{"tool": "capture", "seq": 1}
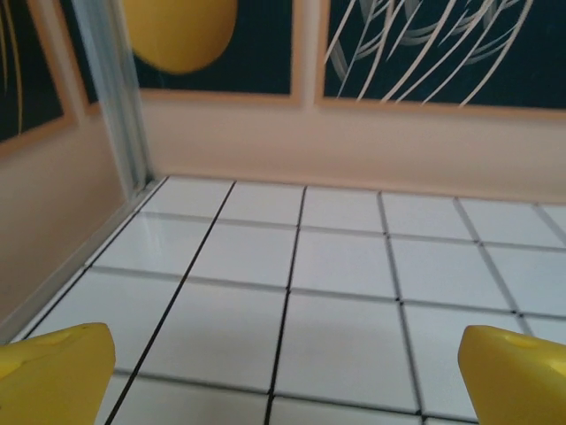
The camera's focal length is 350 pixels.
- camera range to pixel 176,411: 8.9 inches
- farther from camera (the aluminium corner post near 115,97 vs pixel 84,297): the aluminium corner post near 115,97
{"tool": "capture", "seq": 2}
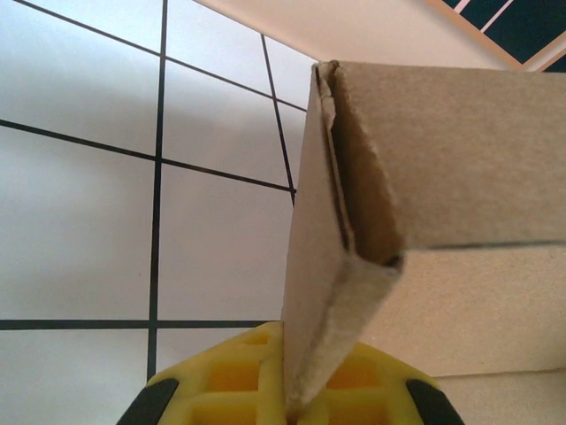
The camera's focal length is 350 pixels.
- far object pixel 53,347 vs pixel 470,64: pixel 470,64
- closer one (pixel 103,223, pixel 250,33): pixel 103,223
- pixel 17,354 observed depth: 5.3 inches
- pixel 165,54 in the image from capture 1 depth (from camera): 18.1 inches
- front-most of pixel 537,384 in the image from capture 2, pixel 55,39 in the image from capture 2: pixel 537,384 in the image from capture 2
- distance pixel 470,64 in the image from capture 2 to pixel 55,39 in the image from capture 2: 19.4 inches
